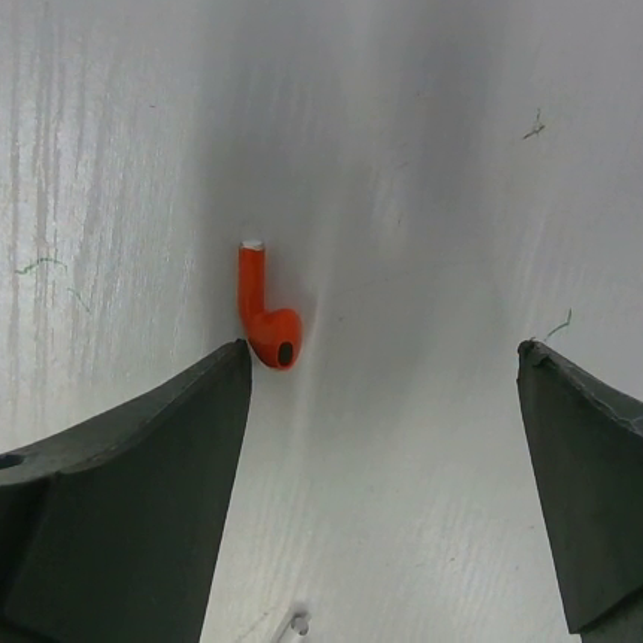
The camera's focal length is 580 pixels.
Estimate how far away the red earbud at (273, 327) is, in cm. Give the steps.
True span ≈ 3.2 cm
Opposite edges: (238, 258), (292, 365)
Span in pixels = sqrt((292 - 238)^2 + (365 - 258)^2) = 120 px
Distance from the camera = focal length * true span / span in pixels = 580 * 3.2 / 120 = 15.5 cm
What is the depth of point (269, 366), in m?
0.154
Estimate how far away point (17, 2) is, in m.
0.116
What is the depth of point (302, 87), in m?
0.133
